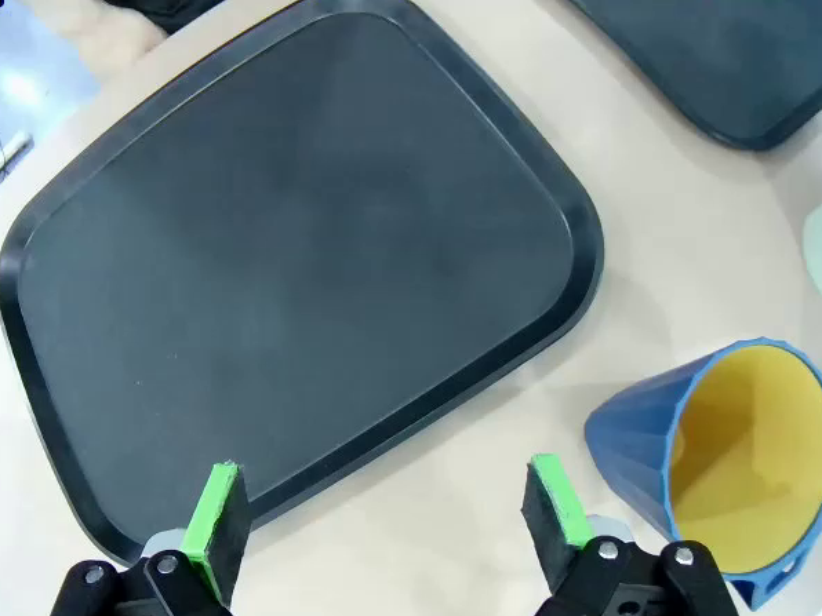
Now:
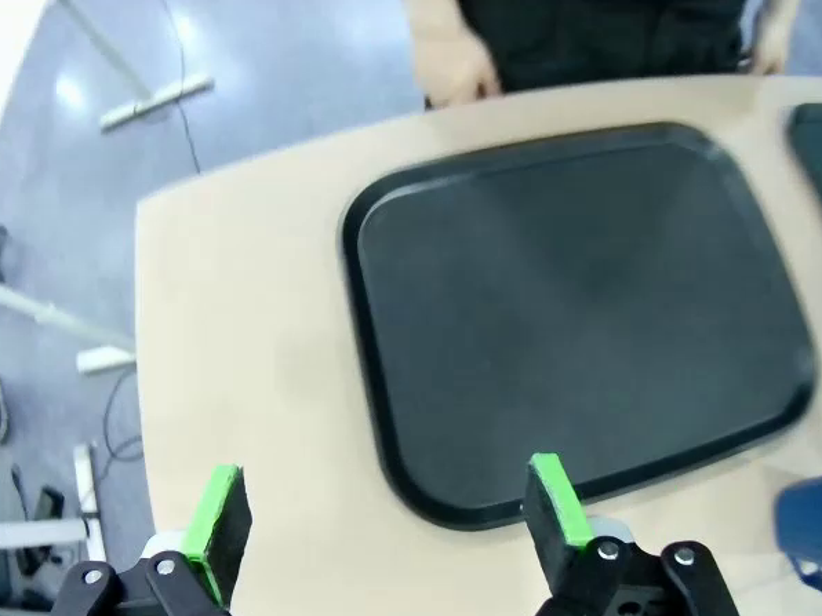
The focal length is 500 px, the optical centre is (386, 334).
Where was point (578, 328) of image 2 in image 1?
[224, 297]
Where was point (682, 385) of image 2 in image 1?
[377, 318]
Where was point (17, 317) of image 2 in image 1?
out of view
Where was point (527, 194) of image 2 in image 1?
[150, 165]
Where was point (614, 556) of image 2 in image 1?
on the gripper
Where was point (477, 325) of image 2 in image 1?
[124, 337]
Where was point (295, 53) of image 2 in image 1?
[94, 77]
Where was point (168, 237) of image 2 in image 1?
out of view
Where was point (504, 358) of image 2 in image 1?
[155, 365]
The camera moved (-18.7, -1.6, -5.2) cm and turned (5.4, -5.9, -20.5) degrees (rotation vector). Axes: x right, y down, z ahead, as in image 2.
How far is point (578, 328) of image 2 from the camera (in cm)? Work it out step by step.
In image 1: (224, 297)
Lens distortion: too large to triangulate
Depth ≈ 32.8 cm
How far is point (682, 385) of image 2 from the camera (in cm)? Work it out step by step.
In image 1: (377, 318)
Lens distortion: too large to triangulate
Depth ≈ 30.6 cm
